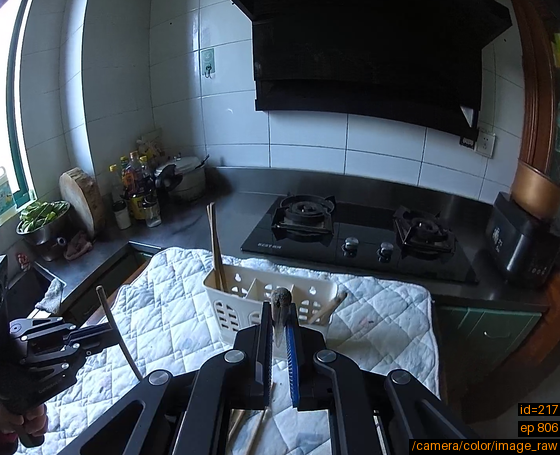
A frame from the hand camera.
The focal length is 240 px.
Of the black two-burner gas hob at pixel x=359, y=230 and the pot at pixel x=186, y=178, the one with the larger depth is the pot.
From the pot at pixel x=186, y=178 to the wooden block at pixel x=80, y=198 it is 464 millimetres.
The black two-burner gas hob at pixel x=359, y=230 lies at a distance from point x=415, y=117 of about 486 millimetres.
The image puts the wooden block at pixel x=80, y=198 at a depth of 666 millimetres.
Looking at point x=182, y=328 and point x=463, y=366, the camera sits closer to point x=182, y=328.
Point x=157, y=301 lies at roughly 488 millimetres from the camera.
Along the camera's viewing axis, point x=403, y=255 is 668 millimetres out.
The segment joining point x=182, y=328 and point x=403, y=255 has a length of 631 millimetres.
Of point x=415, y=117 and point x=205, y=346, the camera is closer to point x=205, y=346.
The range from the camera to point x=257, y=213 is 917 millimetres.
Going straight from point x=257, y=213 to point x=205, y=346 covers 592 millimetres.
